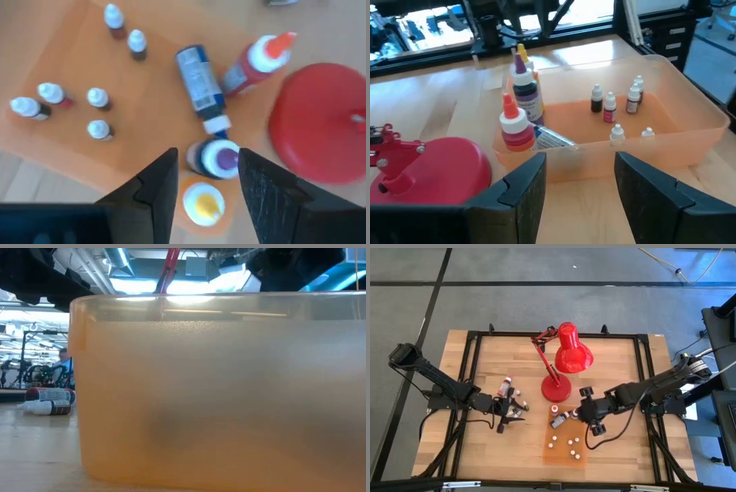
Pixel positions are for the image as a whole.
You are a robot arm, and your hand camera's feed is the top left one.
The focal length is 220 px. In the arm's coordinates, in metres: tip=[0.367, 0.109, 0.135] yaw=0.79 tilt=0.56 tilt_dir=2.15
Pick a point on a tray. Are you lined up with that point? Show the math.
Tray: at (70, 145)
Going straight down, the gripper lands at: (177, 161)
Offset right in the image ≈ -0.114 m
Offset up in the image ≈ 0.016 m
Image right, in the arm's axes = (cos(yaw), sin(yaw)) = (cos(0.79), sin(0.79)) = (0.704, 0.710)
Image up, in the arm's axes = (-sin(yaw), cos(yaw)) = (-0.710, 0.704)
Move = offset right × image right + offset up × image up = -0.114 × (0.704, 0.710) + 0.016 × (-0.710, 0.704) = (-0.092, -0.070) m
Target = tip + move = (0.367, 0.109) + (-0.092, -0.070) = (0.275, 0.039) m
Length of the move = √((-0.092)² + (-0.070)²) = 0.116 m
Lined up (within 0.02 m)? 0.116 ≥ 0.02, so no
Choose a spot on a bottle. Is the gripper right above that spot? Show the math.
Bottle: at (198, 76)
Going straight down, the gripper lands at: (177, 161)
Offset right in the image ≈ 0.017 m
Offset up in the image ≈ 0.088 m
Image right, in the arm's axes = (cos(yaw), sin(yaw)) = (cos(0.79), sin(0.79)) = (0.704, 0.710)
Image up, in the arm's axes = (-sin(yaw), cos(yaw)) = (-0.710, 0.704)
Move = offset right × image right + offset up × image up = 0.017 × (0.704, 0.710) + 0.088 × (-0.710, 0.704) = (-0.051, 0.074) m
Target = tip + move = (0.367, 0.109) + (-0.051, 0.074) = (0.316, 0.183) m
Length of the move = √((-0.051)² + 0.074²) = 0.090 m
Lined up (within 0.02 m)? 0.090 ≥ 0.02, so no
